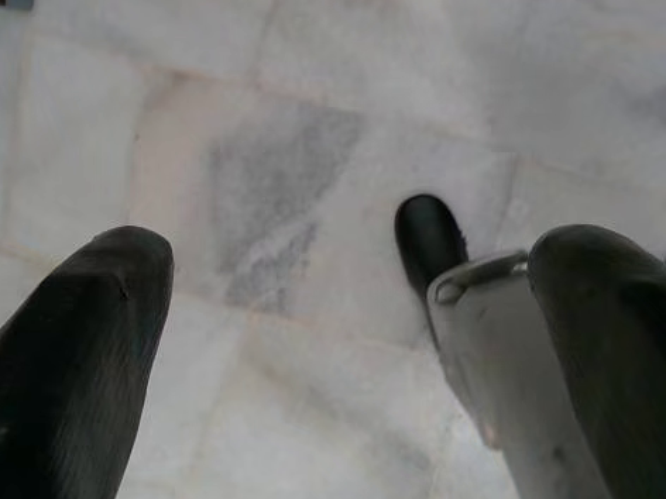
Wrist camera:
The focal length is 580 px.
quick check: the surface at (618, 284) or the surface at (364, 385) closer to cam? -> surface at (618, 284)
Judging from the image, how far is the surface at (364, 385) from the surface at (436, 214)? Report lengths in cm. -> 21.0
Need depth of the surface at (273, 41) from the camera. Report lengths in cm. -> 63.5
